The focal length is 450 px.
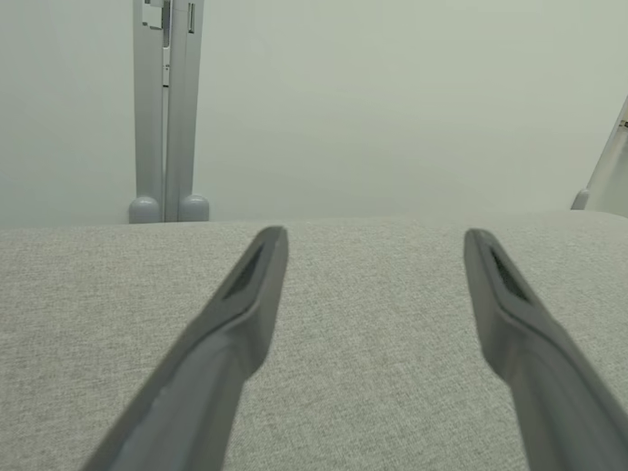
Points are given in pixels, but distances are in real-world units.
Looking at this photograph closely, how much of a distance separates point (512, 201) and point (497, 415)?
0.864m

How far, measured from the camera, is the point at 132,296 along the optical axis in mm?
256

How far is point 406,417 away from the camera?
205 millimetres

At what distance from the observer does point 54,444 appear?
0.575 ft

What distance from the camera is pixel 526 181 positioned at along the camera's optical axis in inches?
37.99

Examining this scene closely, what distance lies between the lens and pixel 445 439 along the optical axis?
197 millimetres

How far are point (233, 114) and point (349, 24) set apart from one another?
0.699 feet

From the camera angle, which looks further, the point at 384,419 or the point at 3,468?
the point at 384,419

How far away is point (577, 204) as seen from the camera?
42.28 inches

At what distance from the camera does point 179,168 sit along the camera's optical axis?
2.124 ft

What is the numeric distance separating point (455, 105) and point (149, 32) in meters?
0.511

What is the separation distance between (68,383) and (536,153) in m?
0.973

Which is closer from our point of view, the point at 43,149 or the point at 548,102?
the point at 43,149

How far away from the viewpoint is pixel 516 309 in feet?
0.252

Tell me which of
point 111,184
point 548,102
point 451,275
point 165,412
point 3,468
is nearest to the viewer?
point 165,412

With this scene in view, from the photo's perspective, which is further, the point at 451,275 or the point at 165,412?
the point at 451,275

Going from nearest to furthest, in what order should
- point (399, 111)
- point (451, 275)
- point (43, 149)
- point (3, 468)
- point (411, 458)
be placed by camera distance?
point (3, 468) → point (411, 458) → point (451, 275) → point (43, 149) → point (399, 111)

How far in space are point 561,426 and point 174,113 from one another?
0.619m

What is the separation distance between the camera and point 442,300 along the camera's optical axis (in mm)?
293

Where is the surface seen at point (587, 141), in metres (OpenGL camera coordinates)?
(0.648, 0.223, -0.983)

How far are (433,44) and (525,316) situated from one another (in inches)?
28.46

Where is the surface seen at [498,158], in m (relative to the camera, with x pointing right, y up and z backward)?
(0.385, 0.161, -0.892)

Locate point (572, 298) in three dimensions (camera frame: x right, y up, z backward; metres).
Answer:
(0.197, -0.049, -0.322)
